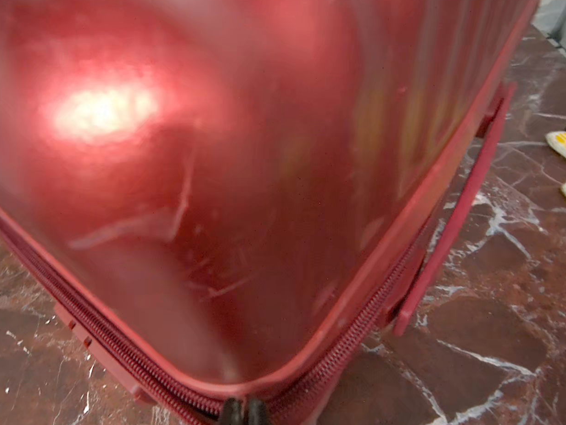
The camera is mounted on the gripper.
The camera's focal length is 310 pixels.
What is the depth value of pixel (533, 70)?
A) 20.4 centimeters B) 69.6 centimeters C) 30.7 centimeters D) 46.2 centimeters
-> D
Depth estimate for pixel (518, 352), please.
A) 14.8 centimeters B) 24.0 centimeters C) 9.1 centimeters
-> B
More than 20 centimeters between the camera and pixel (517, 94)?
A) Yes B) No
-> A
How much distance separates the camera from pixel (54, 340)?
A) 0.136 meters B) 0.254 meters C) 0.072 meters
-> B
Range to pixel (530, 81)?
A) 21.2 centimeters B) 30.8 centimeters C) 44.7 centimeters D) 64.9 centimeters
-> C
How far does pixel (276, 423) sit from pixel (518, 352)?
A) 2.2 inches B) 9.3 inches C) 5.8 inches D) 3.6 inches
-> B
